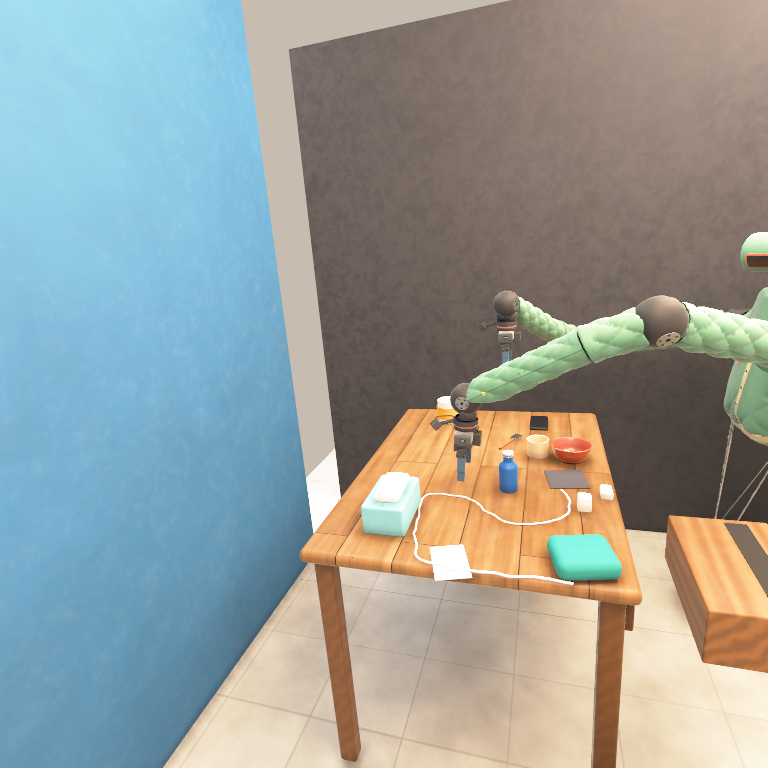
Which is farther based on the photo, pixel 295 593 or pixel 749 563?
pixel 295 593

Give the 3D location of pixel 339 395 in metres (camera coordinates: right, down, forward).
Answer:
(-0.234, 0.061, 2.626)

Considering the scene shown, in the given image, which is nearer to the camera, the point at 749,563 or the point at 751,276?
the point at 749,563

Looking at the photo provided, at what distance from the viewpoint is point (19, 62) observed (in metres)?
1.033

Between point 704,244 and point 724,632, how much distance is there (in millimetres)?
1531

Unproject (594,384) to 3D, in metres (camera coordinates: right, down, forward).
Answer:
(0.939, 0.002, 2.224)

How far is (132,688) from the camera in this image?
1.332 metres

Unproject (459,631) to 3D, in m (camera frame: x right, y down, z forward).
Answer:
(0.279, 0.915, 1.845)

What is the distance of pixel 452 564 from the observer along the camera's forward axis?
111.3 centimetres

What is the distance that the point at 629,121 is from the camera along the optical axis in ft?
6.259

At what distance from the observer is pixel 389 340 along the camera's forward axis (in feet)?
8.051

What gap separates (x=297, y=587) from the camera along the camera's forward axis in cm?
215.8

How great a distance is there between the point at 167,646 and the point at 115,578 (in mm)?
327

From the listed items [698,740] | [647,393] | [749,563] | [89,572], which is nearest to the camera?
[749,563]

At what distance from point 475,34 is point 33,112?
1.648 meters

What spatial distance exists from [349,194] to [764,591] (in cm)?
205.5

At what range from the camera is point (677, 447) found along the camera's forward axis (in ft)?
7.206

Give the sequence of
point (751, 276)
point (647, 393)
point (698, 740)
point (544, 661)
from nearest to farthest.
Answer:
1. point (698, 740)
2. point (544, 661)
3. point (751, 276)
4. point (647, 393)

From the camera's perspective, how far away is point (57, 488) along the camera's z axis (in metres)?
1.121

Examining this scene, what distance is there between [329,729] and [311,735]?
5.5cm

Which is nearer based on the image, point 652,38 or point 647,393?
point 652,38

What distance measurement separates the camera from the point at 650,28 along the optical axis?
1.809m

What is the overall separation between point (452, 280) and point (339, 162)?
0.746 meters
